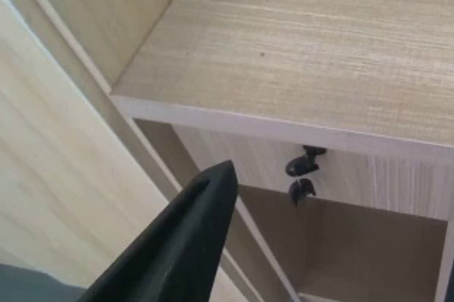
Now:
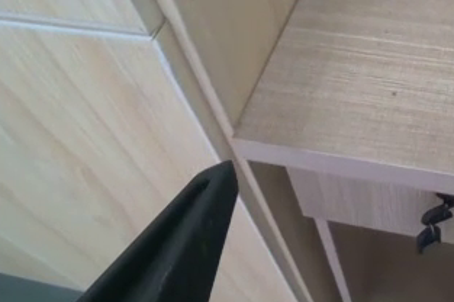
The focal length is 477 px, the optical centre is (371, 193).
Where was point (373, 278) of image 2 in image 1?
[315, 255]
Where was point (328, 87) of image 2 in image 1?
[204, 50]
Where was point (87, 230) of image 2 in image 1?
[15, 198]
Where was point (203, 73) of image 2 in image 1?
[65, 29]
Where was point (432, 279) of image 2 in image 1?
[372, 256]
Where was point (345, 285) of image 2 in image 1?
[273, 255]
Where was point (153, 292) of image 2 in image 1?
on the gripper
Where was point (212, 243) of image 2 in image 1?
on the gripper
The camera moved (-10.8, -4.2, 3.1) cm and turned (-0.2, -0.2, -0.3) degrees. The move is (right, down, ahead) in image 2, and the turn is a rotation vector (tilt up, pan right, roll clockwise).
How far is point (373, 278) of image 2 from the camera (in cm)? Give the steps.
Same point in image 1: (315, 255)
Lens distortion: small
With the camera's turn undone = (315, 255) rotated by (0.2, 0.2, 0.3) degrees = (316, 253)
Parallax in x = 316 − 373 = -57 px
Pixels from centre = 316 − 371 = -55 px
Depth = (focal length × move right − pixels from centre × move ahead) ÷ parallax = (477 × (-10.8) − (-55) × 3.1) ÷ (-57) = (-5151.6 − (-170.5)) ÷ (-57) = -4981.1 ÷ (-57) = 87.4 cm
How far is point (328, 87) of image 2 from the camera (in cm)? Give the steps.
Same point in image 1: (204, 50)
Lens distortion: small
With the camera's turn undone = (204, 50) rotated by (0.2, 0.2, 0.3) degrees = (206, 47)
Parallax in x = 206 − 328 = -122 px
Pixels from centre = 206 − 371 = -165 px
Depth = (focal length × move right − pixels from centre × move ahead) ÷ parallax = (477 × (-10.8) − (-165) × 3.1) ÷ (-122) = (-5151.6 − (-511.5)) ÷ (-122) = -4640.1 ÷ (-122) = 38.0 cm
